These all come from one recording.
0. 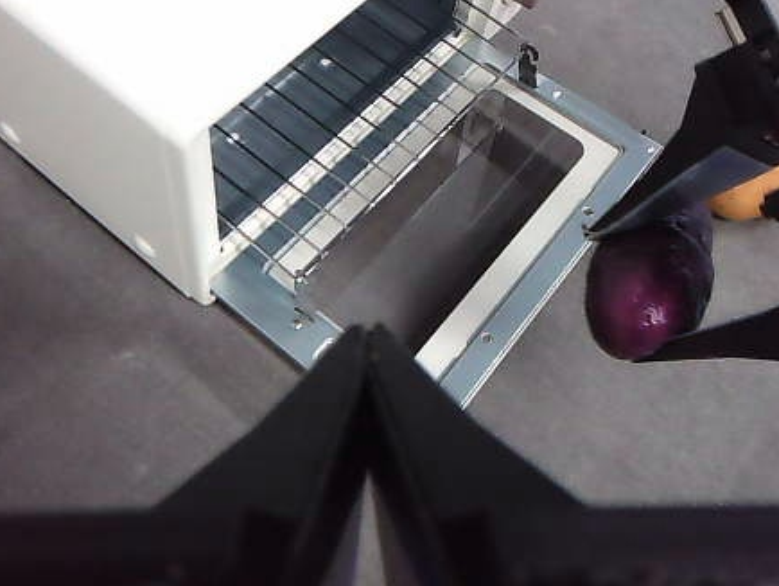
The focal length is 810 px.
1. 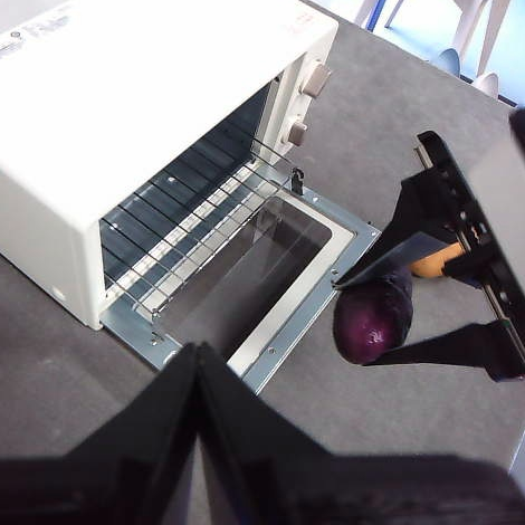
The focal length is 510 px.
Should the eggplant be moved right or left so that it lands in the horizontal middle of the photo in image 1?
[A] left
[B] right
A
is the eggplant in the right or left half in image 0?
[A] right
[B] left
A
